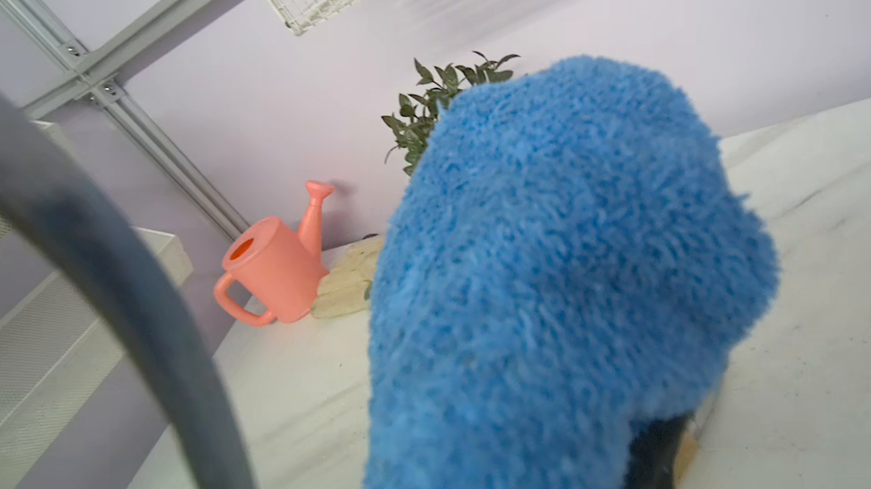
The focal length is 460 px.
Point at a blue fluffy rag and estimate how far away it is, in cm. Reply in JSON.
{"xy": [576, 277], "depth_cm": 5.7}
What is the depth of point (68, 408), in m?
0.48
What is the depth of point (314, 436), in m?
0.48
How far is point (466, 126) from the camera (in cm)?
7.8
